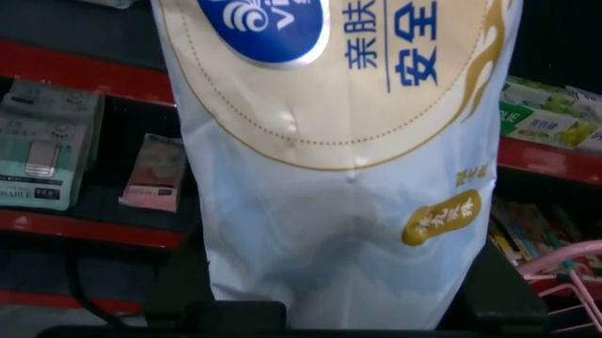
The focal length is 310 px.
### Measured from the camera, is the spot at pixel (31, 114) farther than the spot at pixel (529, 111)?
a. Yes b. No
a

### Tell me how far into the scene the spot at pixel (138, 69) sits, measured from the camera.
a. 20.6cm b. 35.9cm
b

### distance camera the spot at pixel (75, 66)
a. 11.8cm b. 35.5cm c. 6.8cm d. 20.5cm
b

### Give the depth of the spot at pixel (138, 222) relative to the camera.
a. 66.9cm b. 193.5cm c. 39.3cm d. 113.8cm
a

